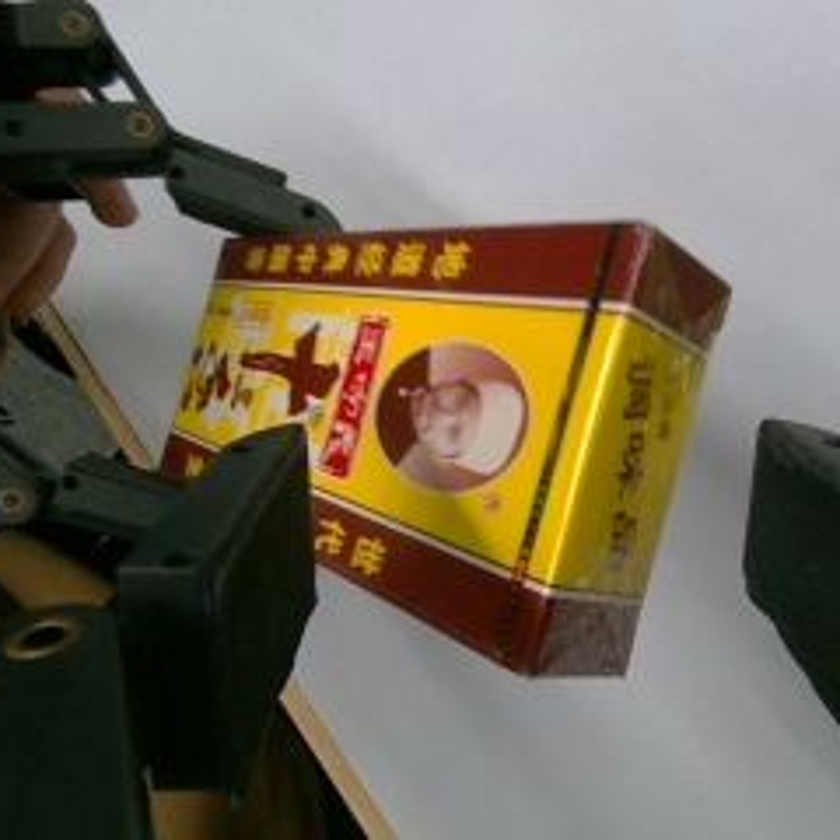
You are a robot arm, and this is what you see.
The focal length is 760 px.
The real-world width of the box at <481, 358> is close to 6 centimeters.
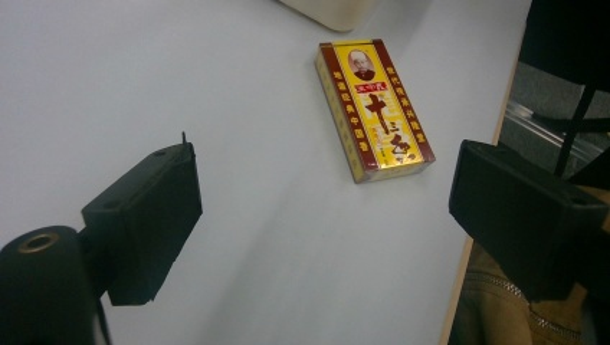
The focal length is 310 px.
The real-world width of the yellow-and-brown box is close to 6 centimeters.
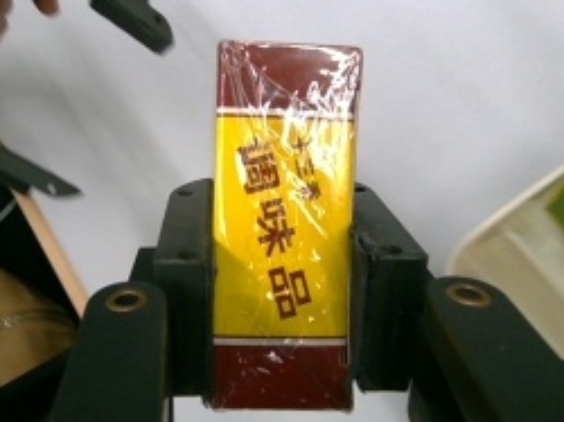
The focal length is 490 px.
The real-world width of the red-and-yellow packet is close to 2 centimeters.
